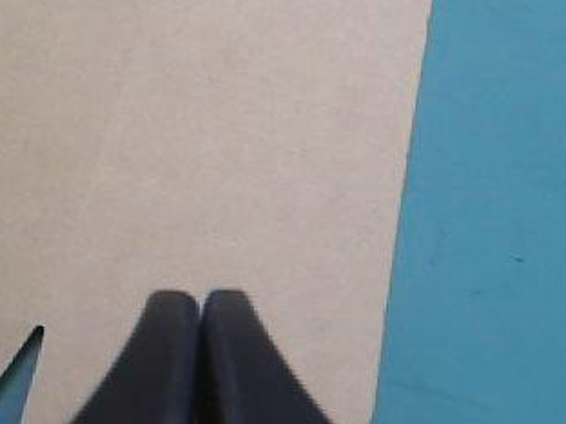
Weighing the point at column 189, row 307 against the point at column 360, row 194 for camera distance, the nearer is the point at column 189, row 307.
